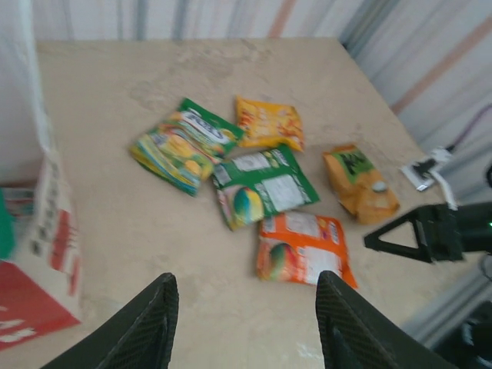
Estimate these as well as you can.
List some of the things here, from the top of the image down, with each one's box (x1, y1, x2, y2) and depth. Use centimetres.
1. orange snack bag: [237, 96, 304, 151]; 59.6 cm
2. green snack bag: [130, 98, 244, 196]; 48.5 cm
3. green snack bag: [213, 144, 319, 230]; 49.6 cm
4. brown snack bag: [323, 144, 400, 224]; 57.7 cm
5. orange snack bag: [257, 211, 357, 288]; 47.3 cm

